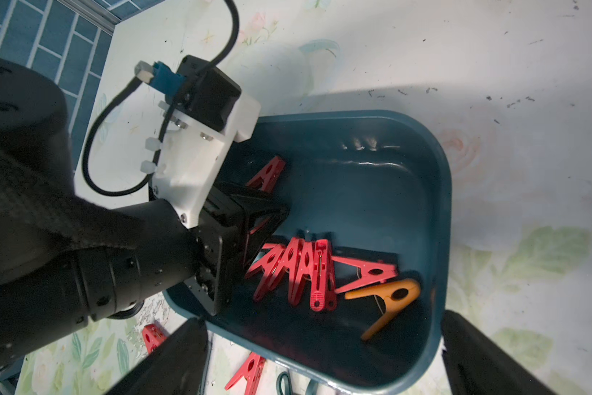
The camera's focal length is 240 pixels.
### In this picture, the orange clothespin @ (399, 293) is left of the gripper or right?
Right

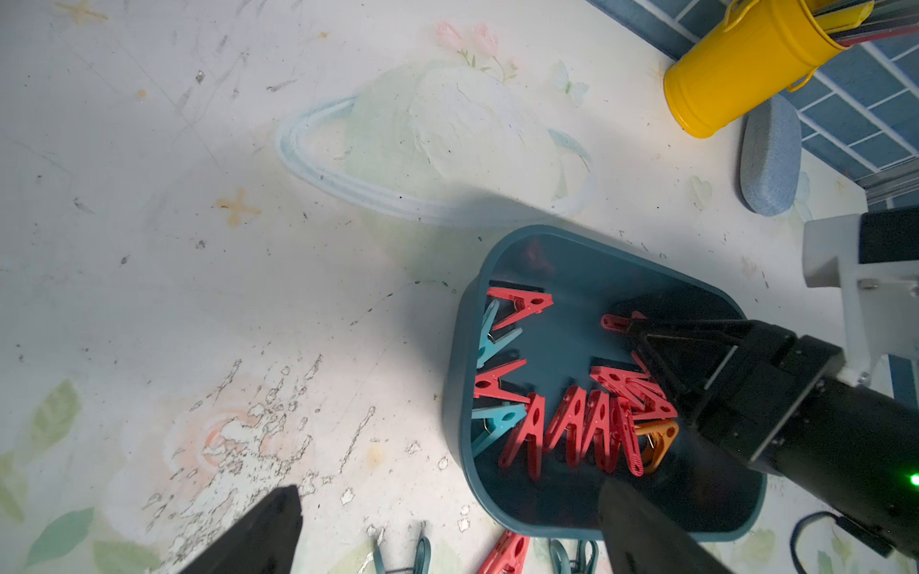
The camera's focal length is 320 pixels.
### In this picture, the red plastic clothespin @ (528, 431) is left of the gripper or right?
Right

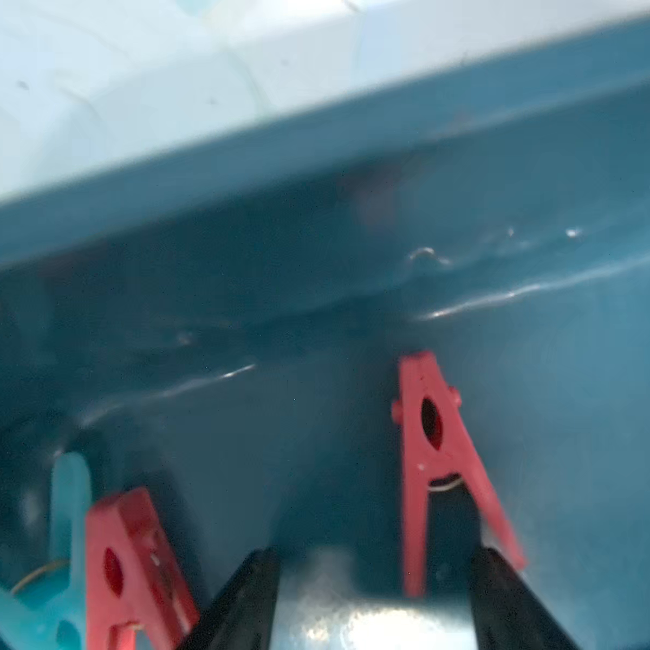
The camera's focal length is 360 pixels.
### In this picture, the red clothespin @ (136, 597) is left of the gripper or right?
Left

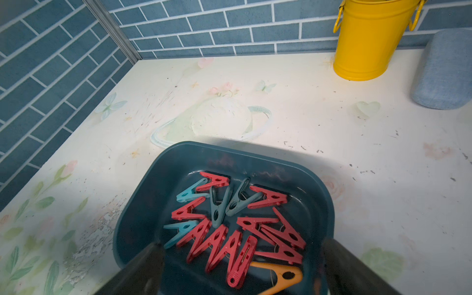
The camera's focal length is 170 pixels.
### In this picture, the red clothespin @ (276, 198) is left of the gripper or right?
Right

